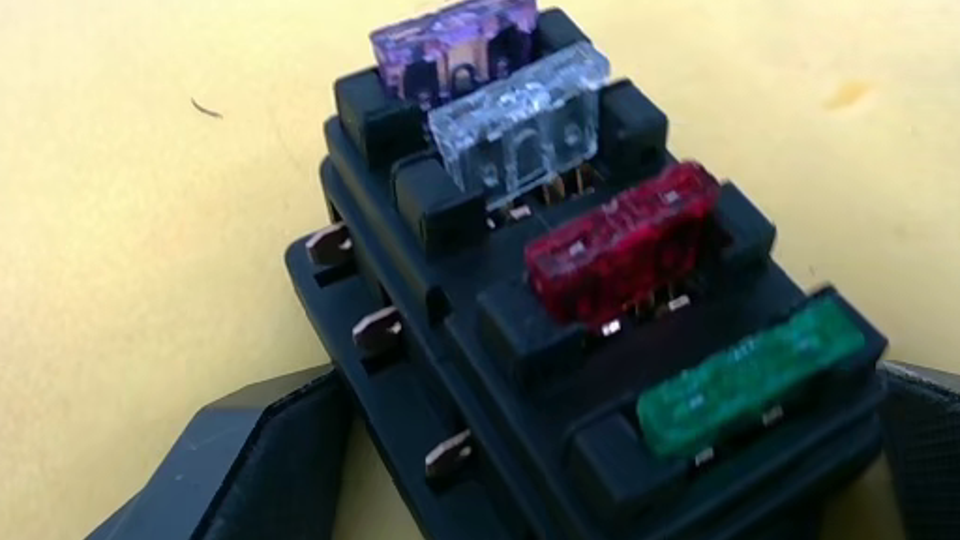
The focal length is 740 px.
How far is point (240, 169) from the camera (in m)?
0.123
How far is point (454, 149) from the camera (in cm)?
8.0
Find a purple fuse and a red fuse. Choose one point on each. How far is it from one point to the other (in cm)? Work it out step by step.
Purple fuse: pixel (435, 57), depth ≈ 8.9 cm
Red fuse: pixel (630, 246), depth ≈ 7.6 cm
Difference in the image plane ≈ 3.3 cm
Depth difference = 8.9 − 7.6 = 1.3 cm
Straight-line distance = √(difference in the image plane² + depth difference²) = √(3.3² + 1.3²) = 3.5 cm
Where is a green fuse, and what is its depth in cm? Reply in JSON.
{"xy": [726, 394], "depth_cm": 6.9}
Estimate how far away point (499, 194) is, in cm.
8.7
